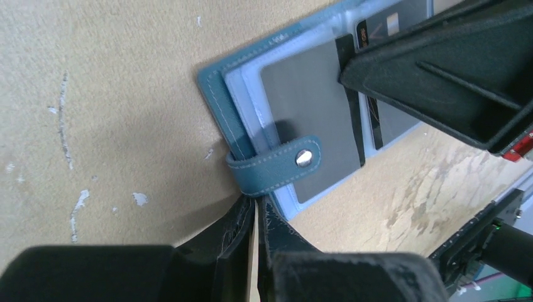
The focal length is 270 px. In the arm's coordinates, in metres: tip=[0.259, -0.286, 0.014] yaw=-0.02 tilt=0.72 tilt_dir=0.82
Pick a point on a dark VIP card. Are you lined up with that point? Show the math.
Dark VIP card: pixel (410, 12)
Where the gripper would land if it went straight down: (251, 194)
Gap right in the image ≈ 0.100 m
Gap up in the image ≈ 0.101 m
Image right, in the arm's axes = (cos(yaw), sin(yaw)) = (cos(-0.02), sin(-0.02)) = (1.000, -0.020)
Image up, in the arm's axes = (-sin(yaw), cos(yaw)) = (0.020, 1.000)
Move = gap right * image right + gap up * image up = 0.100 * (1.000, -0.020) + 0.101 * (0.020, 1.000) = (0.102, 0.099) m
Target = tip + move = (0.259, -0.286) + (0.102, 0.099) = (0.361, -0.187) m
Distance to move = sqrt(0.102^2 + 0.099^2) = 0.142 m
Lined up (within 0.02 m)? 0.142 >= 0.02, so no
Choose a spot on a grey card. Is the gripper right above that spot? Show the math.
Grey card: pixel (308, 97)
Where the gripper would land if it went straight down: (251, 194)
Gap right in the image ≈ 0.028 m
Gap up in the image ≈ 0.055 m
Image right, in the arm's axes = (cos(yaw), sin(yaw)) = (cos(-0.02), sin(-0.02)) = (1.000, -0.020)
Image up, in the arm's axes = (-sin(yaw), cos(yaw)) = (0.020, 1.000)
Move = gap right * image right + gap up * image up = 0.028 * (1.000, -0.020) + 0.055 * (0.020, 1.000) = (0.029, 0.054) m
Target = tip + move = (0.259, -0.286) + (0.029, 0.054) = (0.288, -0.232) m
Distance to move = sqrt(0.029^2 + 0.054^2) = 0.061 m
Lined up (within 0.02 m)? 0.061 >= 0.02, so no
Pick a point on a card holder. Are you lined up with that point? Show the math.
Card holder: pixel (271, 130)
Where the gripper would land if it went straight down: (251, 194)
Gap right in the image ≈ 0.006 m
Gap up in the image ≈ 0.039 m
Image right, in the arm's axes = (cos(yaw), sin(yaw)) = (cos(-0.02), sin(-0.02)) = (1.000, -0.020)
Image up, in the arm's axes = (-sin(yaw), cos(yaw)) = (0.020, 1.000)
Move = gap right * image right + gap up * image up = 0.006 * (1.000, -0.020) + 0.039 * (0.020, 1.000) = (0.007, 0.039) m
Target = tip + move = (0.259, -0.286) + (0.007, 0.039) = (0.266, -0.247) m
Distance to move = sqrt(0.007^2 + 0.039^2) = 0.040 m
Lined up (within 0.02 m)? 0.040 >= 0.02, so no
